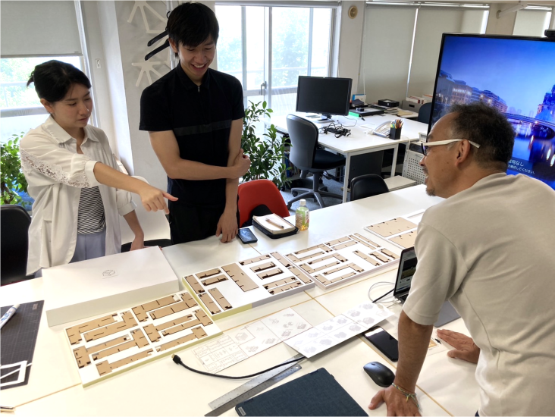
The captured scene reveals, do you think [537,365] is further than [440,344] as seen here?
No

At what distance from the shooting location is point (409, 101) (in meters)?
5.91

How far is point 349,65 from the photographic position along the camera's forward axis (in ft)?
17.7

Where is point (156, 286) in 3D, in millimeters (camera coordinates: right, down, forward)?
(-451, 292, 1552)

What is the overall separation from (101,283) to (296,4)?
4215mm

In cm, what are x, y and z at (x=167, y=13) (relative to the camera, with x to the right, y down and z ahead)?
(-88, -156, 334)

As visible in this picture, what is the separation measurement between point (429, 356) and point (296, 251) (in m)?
0.77

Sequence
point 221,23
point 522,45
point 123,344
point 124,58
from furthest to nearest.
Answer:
1. point 221,23
2. point 124,58
3. point 522,45
4. point 123,344

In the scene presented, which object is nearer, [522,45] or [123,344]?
[123,344]

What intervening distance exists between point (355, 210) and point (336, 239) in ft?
1.33

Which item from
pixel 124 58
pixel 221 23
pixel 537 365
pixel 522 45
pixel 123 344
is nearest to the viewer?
pixel 537 365

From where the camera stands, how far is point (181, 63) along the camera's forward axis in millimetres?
1741

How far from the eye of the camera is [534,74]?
6.74 ft

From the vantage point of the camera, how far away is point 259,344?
1.36 m

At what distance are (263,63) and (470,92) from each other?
9.99 ft

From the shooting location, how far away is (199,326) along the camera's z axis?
1417 mm

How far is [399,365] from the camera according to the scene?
1148 millimetres

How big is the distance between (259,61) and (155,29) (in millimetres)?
1610

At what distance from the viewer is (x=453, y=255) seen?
3.28ft

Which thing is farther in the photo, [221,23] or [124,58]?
[221,23]

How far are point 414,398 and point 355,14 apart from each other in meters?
4.98

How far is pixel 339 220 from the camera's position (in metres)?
2.26

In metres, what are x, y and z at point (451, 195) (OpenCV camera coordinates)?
(0.47, -0.04, 1.13)
